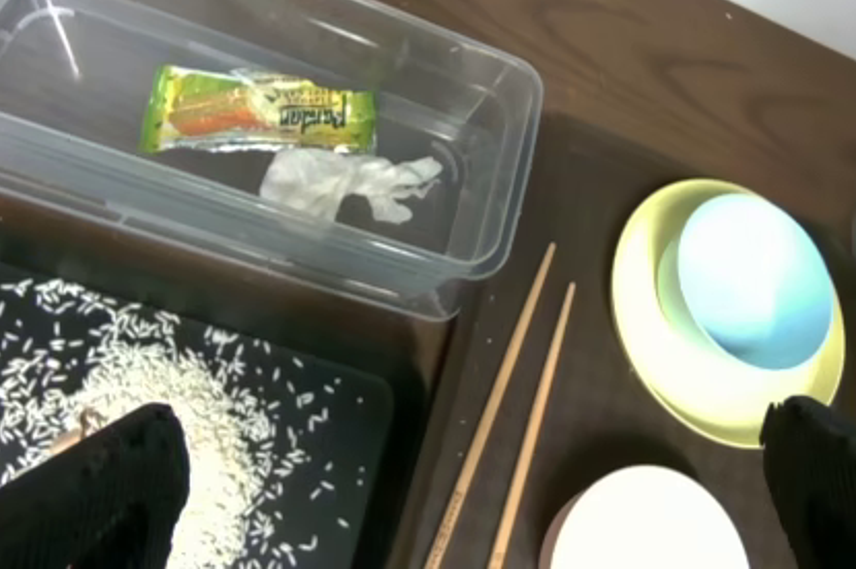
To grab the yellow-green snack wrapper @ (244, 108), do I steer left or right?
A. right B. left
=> B. left
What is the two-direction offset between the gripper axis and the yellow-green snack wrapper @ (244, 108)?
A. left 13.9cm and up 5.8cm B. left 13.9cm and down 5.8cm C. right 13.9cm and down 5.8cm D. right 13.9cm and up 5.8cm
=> B. left 13.9cm and down 5.8cm
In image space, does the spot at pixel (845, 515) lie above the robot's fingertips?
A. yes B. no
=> B. no
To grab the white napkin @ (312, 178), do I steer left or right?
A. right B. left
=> B. left
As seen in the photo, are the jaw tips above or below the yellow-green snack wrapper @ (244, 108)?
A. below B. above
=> A. below
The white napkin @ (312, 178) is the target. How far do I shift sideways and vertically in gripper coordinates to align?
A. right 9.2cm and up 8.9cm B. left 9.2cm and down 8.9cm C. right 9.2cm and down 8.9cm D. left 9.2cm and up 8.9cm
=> B. left 9.2cm and down 8.9cm
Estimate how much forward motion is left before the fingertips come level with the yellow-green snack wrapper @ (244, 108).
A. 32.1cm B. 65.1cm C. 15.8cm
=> A. 32.1cm
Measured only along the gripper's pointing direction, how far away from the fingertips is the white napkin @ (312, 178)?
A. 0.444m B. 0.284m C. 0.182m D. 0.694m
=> B. 0.284m
